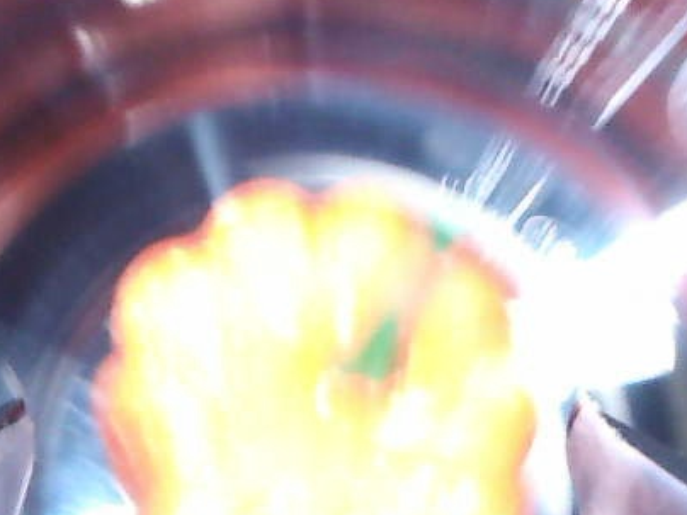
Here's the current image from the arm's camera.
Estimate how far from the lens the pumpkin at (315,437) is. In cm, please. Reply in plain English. The distance from the camera to the pumpkin at (315,437) is 11.7 centimetres.
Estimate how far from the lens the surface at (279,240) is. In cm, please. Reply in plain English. The distance from the camera to the surface at (279,240) is 12.7 centimetres.
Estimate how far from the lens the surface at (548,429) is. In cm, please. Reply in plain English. The distance from the camera to the surface at (548,429) is 19.9 centimetres.
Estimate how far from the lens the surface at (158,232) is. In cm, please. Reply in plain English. The distance from the camera to the surface at (158,232) is 20.4 centimetres.
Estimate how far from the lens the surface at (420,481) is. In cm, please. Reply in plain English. The distance from the camera to the surface at (420,481) is 11.8 centimetres.
